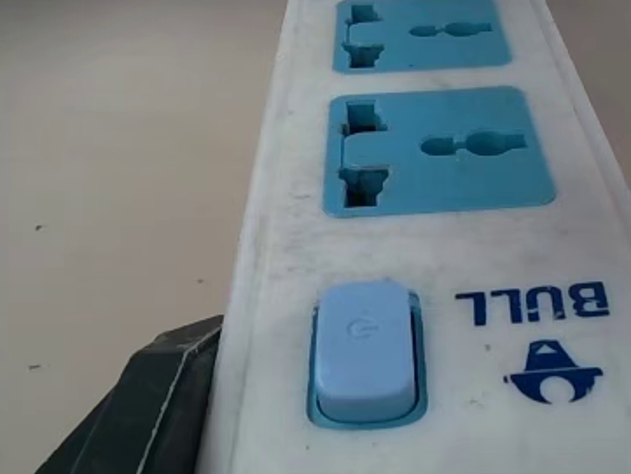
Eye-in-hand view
The camera is separated from point (x=530, y=278) by 8 centimeters.
The camera is separated from point (x=612, y=364) by 7 centimeters.
The camera is separated from point (x=513, y=39) by 12 centimeters.
